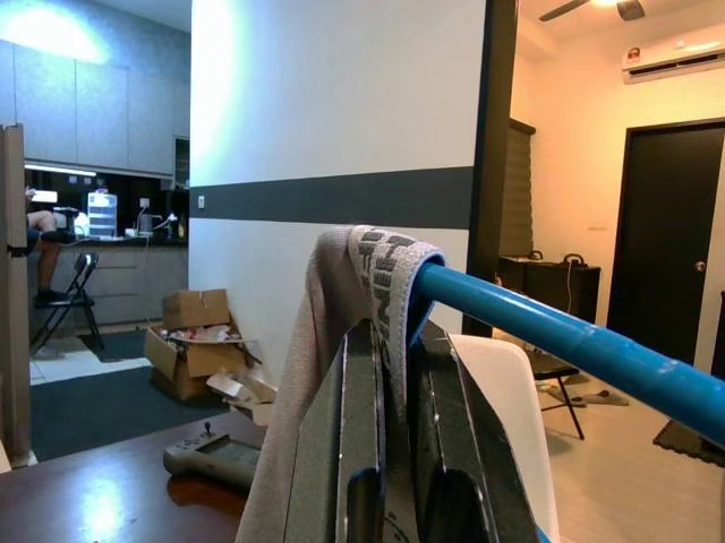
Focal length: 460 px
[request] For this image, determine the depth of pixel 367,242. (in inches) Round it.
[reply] 4 in
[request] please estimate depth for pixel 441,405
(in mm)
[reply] 70 mm
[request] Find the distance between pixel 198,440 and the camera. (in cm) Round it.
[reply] 63 cm
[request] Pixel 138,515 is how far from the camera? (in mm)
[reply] 524 mm
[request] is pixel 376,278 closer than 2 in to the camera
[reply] no
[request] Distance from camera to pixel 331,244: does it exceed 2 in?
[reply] yes
